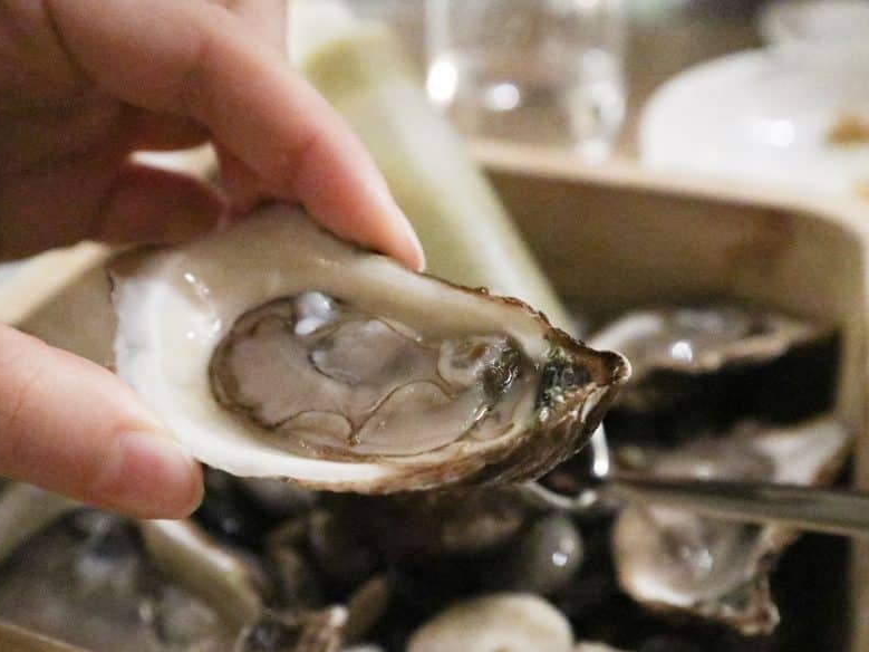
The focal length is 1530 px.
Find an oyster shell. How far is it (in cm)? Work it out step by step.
Position in the image: (348, 365)
Edge pixels: (121, 315), (600, 415)
Size in pixels = √((600 - 121)² + (415 - 315)²) = 489 px
Actual size ≈ 7.6 cm
Distance = focal length × actual size / size in pixels = 1530 × 7.6 / 489 = 23.8 cm
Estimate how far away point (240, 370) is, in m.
0.241
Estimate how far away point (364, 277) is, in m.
0.248
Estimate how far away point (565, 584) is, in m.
0.295
